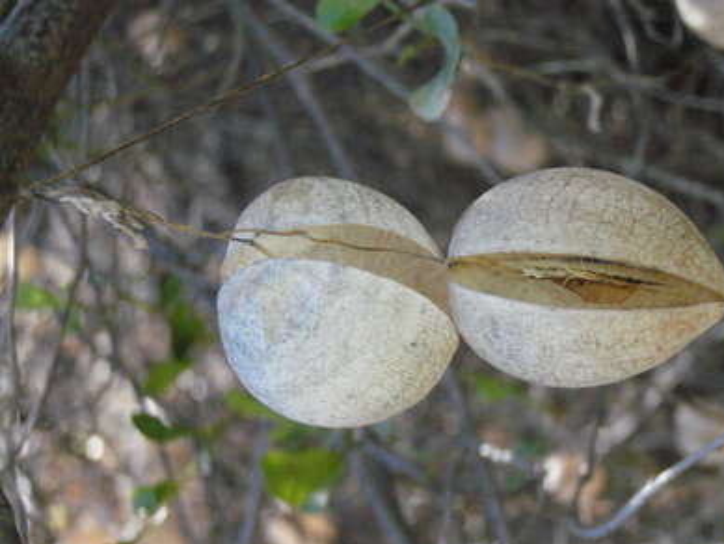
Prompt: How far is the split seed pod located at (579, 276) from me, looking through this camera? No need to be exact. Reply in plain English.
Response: The camera is separated from the split seed pod located at (579, 276) by 295 mm.

